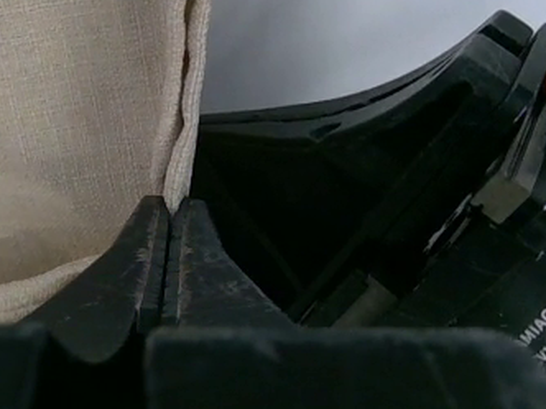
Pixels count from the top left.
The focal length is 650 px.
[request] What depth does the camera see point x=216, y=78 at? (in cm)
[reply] 22.1
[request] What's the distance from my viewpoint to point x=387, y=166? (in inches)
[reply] 6.0
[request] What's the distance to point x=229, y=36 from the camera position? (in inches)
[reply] 8.5
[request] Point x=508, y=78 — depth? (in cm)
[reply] 13.4
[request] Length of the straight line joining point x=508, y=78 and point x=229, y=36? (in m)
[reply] 0.107
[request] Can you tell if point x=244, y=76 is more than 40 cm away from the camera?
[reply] Nope.
